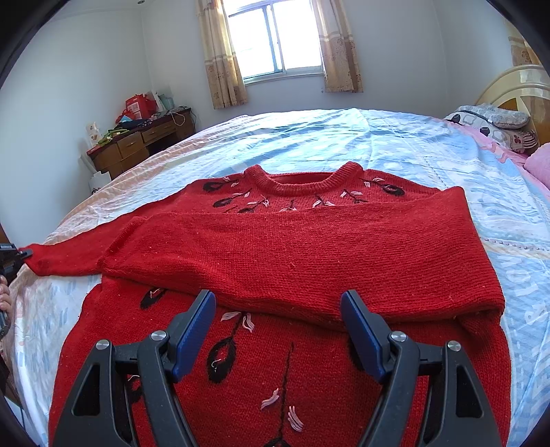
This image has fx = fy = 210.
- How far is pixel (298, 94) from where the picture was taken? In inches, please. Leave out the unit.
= 69.1
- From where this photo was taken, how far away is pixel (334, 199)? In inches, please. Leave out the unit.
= 9.0
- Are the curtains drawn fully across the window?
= No, the curtains are open and daylight shows through the window.
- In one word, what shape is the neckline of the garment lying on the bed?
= Round
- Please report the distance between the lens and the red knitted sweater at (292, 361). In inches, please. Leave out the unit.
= 3.9
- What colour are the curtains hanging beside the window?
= The curtains are beige.
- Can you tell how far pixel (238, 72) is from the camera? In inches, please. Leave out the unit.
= 65.8
